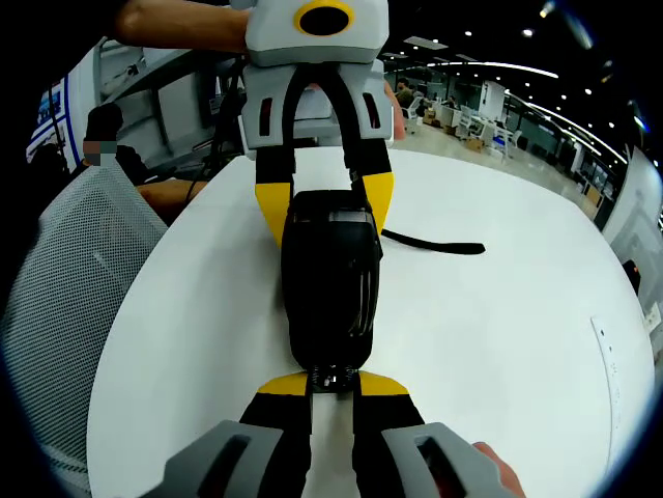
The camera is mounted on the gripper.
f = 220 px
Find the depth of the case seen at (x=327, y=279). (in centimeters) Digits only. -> 9.2
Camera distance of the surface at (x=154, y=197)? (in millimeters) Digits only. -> 550
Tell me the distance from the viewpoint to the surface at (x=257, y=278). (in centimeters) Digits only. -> 18.4
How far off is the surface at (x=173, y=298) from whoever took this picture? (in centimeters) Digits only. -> 16.6
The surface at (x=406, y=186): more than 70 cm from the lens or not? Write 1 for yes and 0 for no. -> 0
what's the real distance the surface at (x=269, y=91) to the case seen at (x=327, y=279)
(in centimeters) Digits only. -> 12.0
